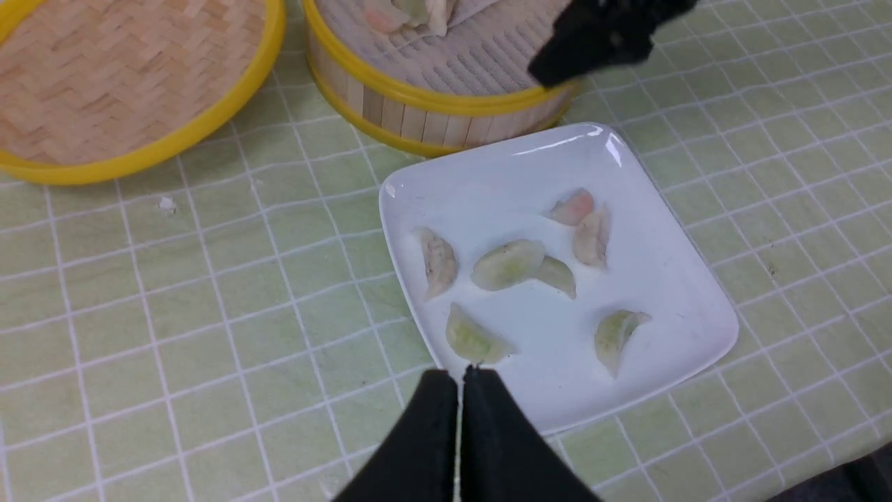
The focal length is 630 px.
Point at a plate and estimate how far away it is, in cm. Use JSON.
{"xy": [478, 194], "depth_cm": 52.0}
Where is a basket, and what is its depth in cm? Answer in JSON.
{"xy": [432, 123], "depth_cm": 50.2}
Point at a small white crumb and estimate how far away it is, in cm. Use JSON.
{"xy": [168, 208], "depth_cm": 47.9}
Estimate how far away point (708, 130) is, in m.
0.605
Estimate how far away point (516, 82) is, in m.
0.554
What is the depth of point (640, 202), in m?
0.537
